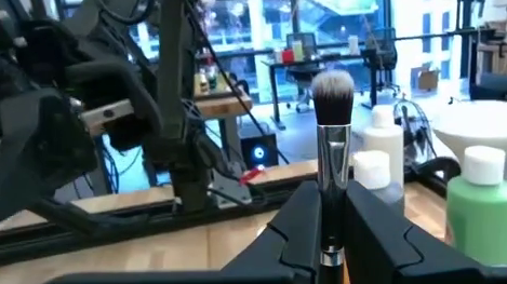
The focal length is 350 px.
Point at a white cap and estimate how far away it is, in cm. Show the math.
Position in the image: (484, 158)
Opposite edges: (481, 185), (485, 146)
Size in pixels = √((485 - 481)² + (185 - 146)²) = 39 px
Actual size ≈ 2.9 cm
Distance from the camera = focal length × actual size / size in pixels = 350 × 2.9 / 39 = 26.0 cm
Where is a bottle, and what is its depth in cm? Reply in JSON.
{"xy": [482, 195], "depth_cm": 24.8}
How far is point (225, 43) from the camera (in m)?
4.46
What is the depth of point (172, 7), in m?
0.47
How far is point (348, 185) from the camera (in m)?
0.10
